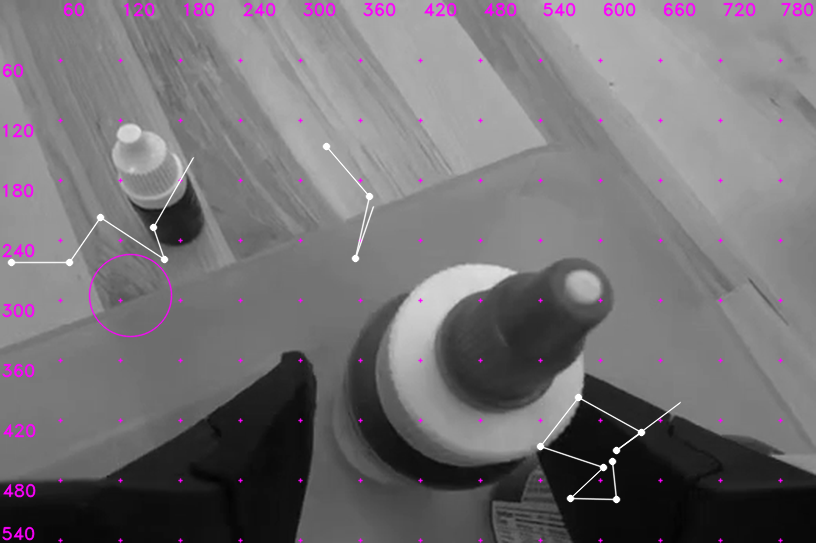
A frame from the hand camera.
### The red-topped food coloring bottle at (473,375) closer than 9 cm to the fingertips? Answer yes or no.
yes

